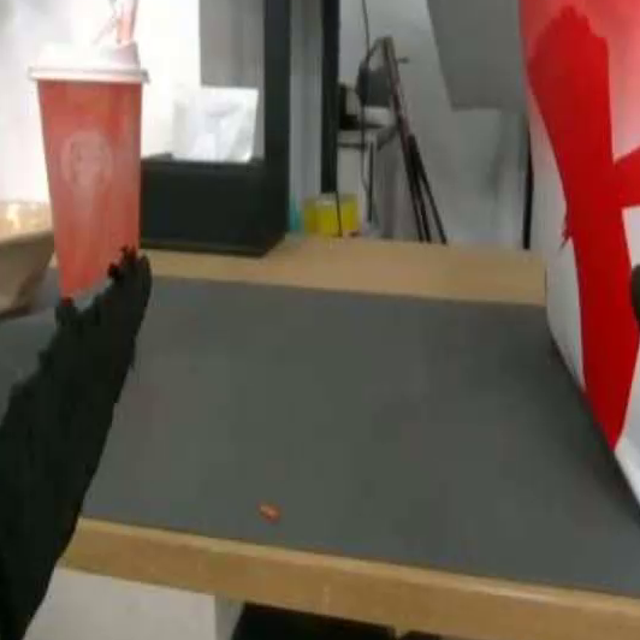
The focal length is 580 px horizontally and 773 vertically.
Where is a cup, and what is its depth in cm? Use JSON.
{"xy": [88, 83], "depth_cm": 43.6}
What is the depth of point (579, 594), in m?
0.279
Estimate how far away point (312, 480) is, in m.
0.352
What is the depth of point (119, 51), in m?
0.453
